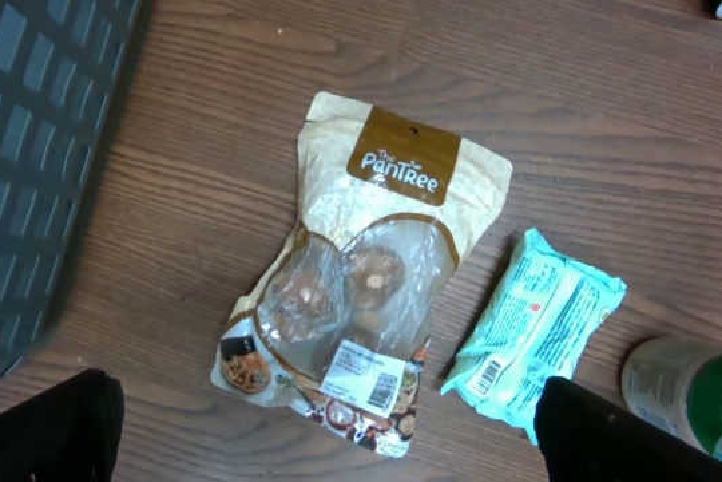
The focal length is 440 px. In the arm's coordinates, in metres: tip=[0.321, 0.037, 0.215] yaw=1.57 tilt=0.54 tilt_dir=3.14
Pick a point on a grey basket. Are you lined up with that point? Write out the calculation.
Grey basket: pixel (10, 64)
Going straight down, the gripper lands at: (323, 318)
Offset right in the image ≈ -0.138 m
Offset up in the image ≈ 0.119 m
Image right, in the arm's axes = (cos(yaw), sin(yaw)) = (cos(1.57), sin(1.57)) = (0.001, 1.000)
Image up, in the arm's axes = (-sin(yaw), cos(yaw)) = (-1.000, 0.001)
Move = offset right · image right + offset up · image up = -0.138 · (0.001, 1.000) + 0.119 · (-1.000, 0.001) = (-0.119, -0.138) m
New position = tip + move = (0.321, 0.037) + (-0.119, -0.138) = (0.202, -0.101) m
Length of the move = √((-0.119)² + (-0.138)²) = 0.182 m
Lined up (within 0.02 m)? 0.182 ≥ 0.02, so no
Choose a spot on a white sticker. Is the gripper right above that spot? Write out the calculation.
White sticker: pixel (364, 374)
Going straight down, the gripper lands at: (323, 318)
Offset right in the image ≈ 0.027 m
Offset up in the image ≈ -0.035 m
Image right, in the arm's axes = (cos(yaw), sin(yaw)) = (cos(1.57), sin(1.57)) = (0.001, 1.000)
Image up, in the arm's axes = (-sin(yaw), cos(yaw)) = (-1.000, 0.001)
Move = offset right · image right + offset up · image up = 0.027 · (0.001, 1.000) + (-0.035) · (-1.000, 0.001) = (0.035, 0.027) m
New position = tip + move = (0.321, 0.037) + (0.035, 0.027) = (0.356, 0.064) m
Length of the move = √(0.035² + 0.027²) = 0.044 m
Lined up (within 0.02 m)? 0.044 ≥ 0.02, so no
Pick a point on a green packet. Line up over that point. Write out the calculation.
Green packet: pixel (556, 296)
Going straight down, the gripper lands at: (323, 318)
Offset right in the image ≈ 0.156 m
Offset up in the image ≈ 0.015 m
Image right, in the arm's axes = (cos(yaw), sin(yaw)) = (cos(1.57), sin(1.57)) = (0.001, 1.000)
Image up, in the arm's axes = (-sin(yaw), cos(yaw)) = (-1.000, 0.001)
Move = offset right · image right + offset up · image up = 0.156 · (0.001, 1.000) + 0.015 · (-1.000, 0.001) = (-0.015, 0.156) m
New position = tip + move = (0.321, 0.037) + (-0.015, 0.156) = (0.306, 0.193) m
Length of the move = √((-0.015)² + 0.156²) = 0.157 m
Lined up already (within 0.02 m)? 0.157 ≥ 0.02, so no
